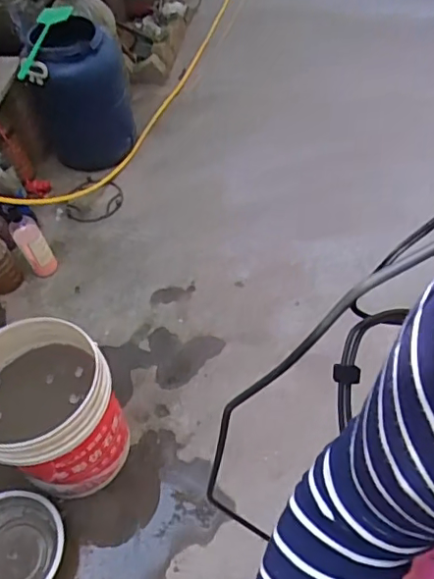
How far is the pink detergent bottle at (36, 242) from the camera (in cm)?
177.8
